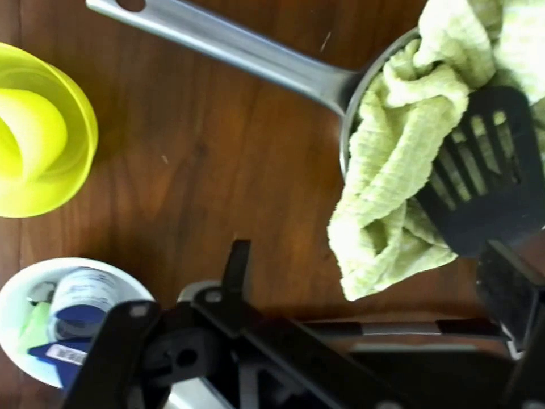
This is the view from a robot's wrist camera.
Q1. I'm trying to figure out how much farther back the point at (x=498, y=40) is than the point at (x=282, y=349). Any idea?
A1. It's 14.9 centimeters deeper.

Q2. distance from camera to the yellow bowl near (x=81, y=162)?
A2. Depth: 32.1 centimeters.

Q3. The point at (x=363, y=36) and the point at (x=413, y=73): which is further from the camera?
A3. The point at (x=363, y=36), by depth.

